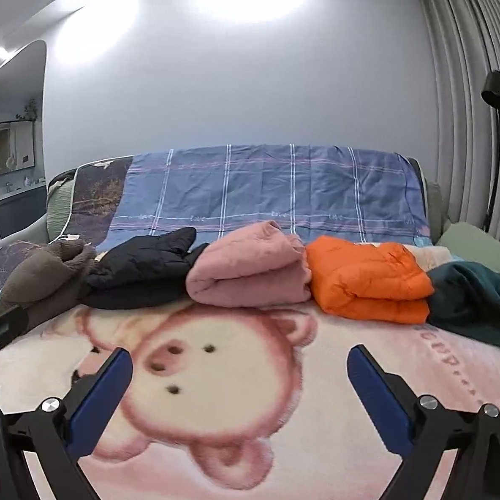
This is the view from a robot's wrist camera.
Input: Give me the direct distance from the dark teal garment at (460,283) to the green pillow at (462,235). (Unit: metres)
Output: 0.85 m
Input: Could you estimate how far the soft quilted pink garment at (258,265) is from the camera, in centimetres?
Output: 48 cm
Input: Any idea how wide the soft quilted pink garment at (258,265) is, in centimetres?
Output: 23 cm
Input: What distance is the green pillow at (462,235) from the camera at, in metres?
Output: 0.89 m
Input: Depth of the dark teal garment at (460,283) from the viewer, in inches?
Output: 14 in
